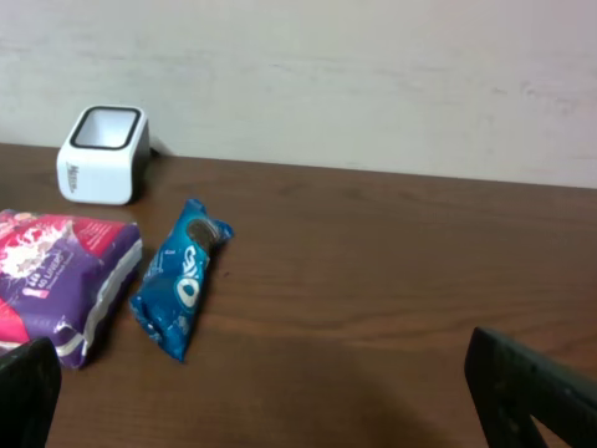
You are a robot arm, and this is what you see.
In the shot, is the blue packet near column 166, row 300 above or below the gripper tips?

above

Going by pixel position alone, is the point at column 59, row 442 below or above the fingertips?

below

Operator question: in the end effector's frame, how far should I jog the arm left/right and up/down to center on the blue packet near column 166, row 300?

left: 6.7 centimeters, down: 10.6 centimeters

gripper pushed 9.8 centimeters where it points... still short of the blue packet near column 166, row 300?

yes

